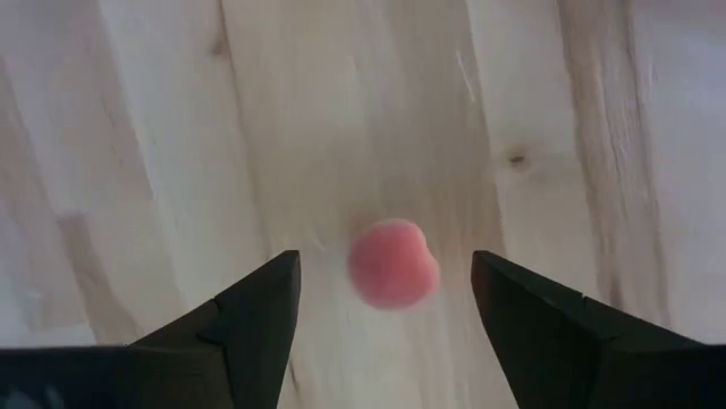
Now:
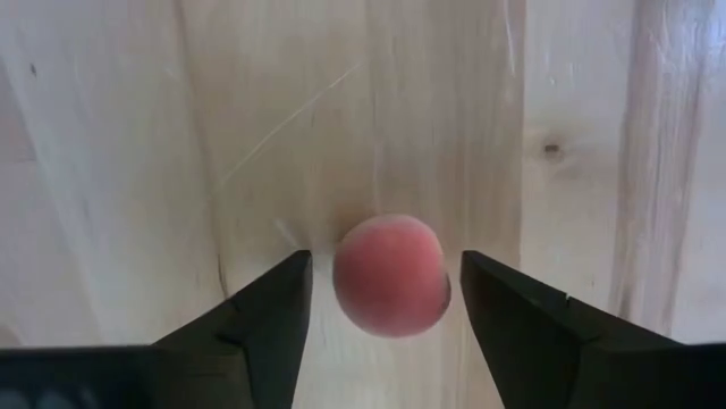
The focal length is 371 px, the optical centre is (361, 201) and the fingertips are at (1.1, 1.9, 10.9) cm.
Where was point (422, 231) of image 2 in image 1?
[412, 228]
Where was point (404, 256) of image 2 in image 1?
[396, 248]
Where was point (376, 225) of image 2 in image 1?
[375, 227]
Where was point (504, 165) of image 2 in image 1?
[478, 176]
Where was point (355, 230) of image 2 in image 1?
[362, 232]
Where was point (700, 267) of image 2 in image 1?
[684, 256]
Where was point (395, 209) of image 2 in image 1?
[394, 216]
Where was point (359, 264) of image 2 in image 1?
[363, 257]
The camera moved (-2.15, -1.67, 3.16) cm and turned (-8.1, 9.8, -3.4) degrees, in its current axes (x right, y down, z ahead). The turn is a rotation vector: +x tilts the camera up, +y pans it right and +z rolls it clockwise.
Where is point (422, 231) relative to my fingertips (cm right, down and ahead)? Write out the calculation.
Match in image 1: (412, 228)
Lens distortion: small
With the camera's turn undone = (412, 228) rotated by (8.1, -9.8, 3.4) degrees = (348, 176)
Shift in x = 348 − 422 = -74 px
Pixels from centre = 348 − 361 = -13 px
Depth = (focal length × move right − pixels from centre × move ahead) / shift = (371 × (-2.15) − (-13) × 3.16) / (-74) = (-797.65 − (-41.08)) / (-74) = -756.57 / (-74) = 10.2 cm
Right of the camera = (x − centre x) × depth / focal length = (422 − 361) × 10.2 / 371 = 1.7 cm
Down from the camera = (y − centre y) × depth / focal length = (231 − 201) × 10.2 / 371 = 0.8 cm
From the fingertips = (right, down, depth) − fingertips = (1.7, 0.8, 10.2) − (1.1, 1.9, 10.9) = (0.6, -1.1, -0.7) cm
Between the fingers? maybe
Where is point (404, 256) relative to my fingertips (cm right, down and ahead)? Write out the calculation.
Match in image 1: (396, 248)
Lens distortion: small
With the camera's turn undone = (396, 248) rotated by (8.1, -9.8, 3.4) degrees = (331, 195)
Shift in x = 331 − 404 = -73 px
Pixels from centre = 331 − 361 = -30 px
Depth = (focal length × move right − pixels from centre × move ahead) / shift = (371 × (-2.15) − (-30) × 3.16) / (-73) = (-797.65 − (-94.8)) / (-73) = -702.85 / (-73) = 9.6 cm
Right of the camera = (x − centre x) × depth / focal length = (404 − 361) × 9.6 / 371 = 1.1 cm
Down from the camera = (y − centre y) × depth / focal length = (256 − 201) × 9.6 / 371 = 1.4 cm
From the fingertips = (right, down, depth) − fingertips = (1.1, 1.4, 9.6) − (1.1, 1.9, 10.9) = (0.0, -0.5, -1.3) cm
Between the fingers? yes
